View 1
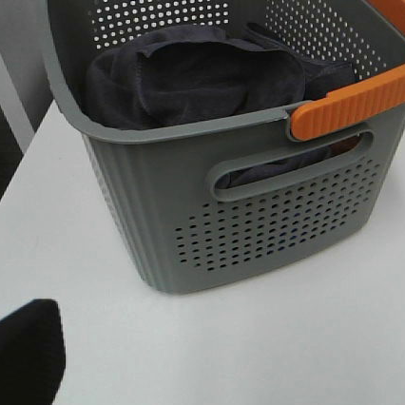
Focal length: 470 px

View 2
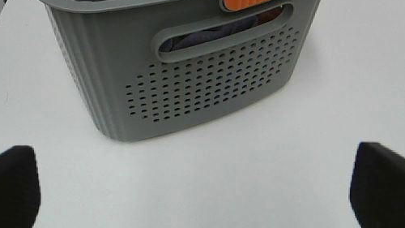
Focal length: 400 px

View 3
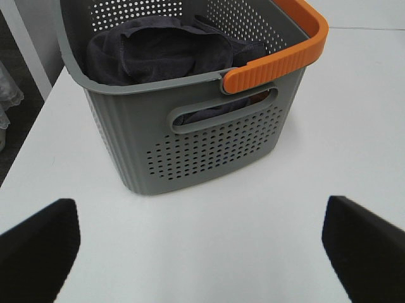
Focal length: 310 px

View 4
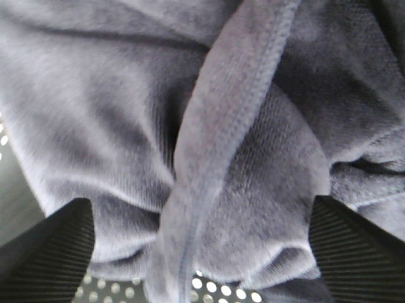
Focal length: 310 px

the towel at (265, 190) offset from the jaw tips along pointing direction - 1.7 centimeters
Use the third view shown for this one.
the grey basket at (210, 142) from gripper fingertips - 22.9 centimeters
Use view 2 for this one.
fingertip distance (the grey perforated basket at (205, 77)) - 23.2 centimeters
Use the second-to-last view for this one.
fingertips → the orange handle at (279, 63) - 20.7 centimeters
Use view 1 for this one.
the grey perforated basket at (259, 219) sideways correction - right by 1.2 centimeters
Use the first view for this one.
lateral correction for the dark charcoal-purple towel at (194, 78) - left by 4.5 centimeters
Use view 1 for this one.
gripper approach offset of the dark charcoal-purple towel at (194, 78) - 35.6 centimeters
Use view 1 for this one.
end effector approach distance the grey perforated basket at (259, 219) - 22.2 centimeters
